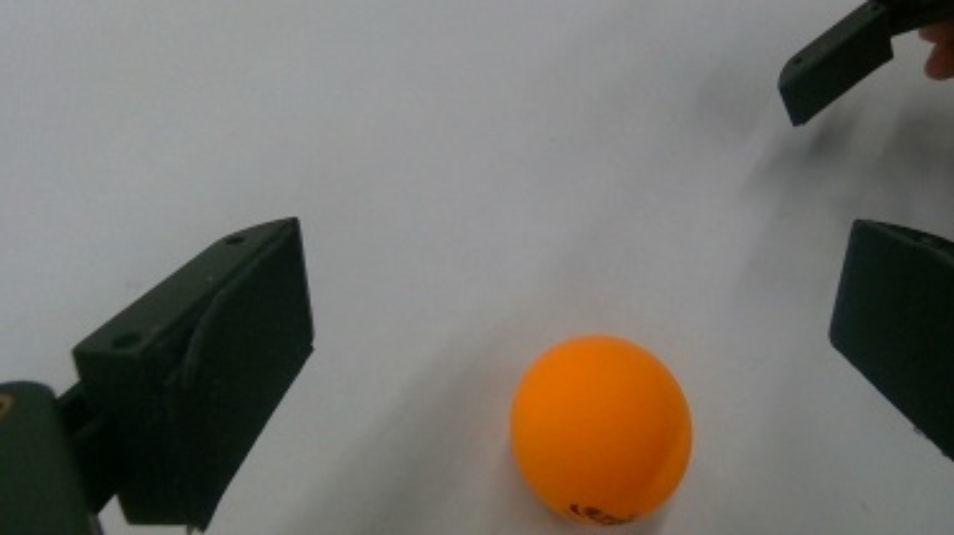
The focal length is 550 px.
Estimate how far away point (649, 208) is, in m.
0.19
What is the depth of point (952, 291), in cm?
7.3
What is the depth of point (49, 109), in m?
0.18
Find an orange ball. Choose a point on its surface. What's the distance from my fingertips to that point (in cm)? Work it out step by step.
Where the fingertips would meet: at (561, 242), depth ≈ 11.2 cm
Orange ball: at (599, 430), depth ≈ 10.7 cm
Ahead = object depth − fingertip depth = 10.7 − 11.2 = -0.5 cm
Right of the fingertips ≈ 0.7 cm
Down from the fingertips ≈ 3.7 cm
Distance = √(ahead² + right² + down²) = √((-0.5)² + 0.7² + 3.7²) = 3.8 cm
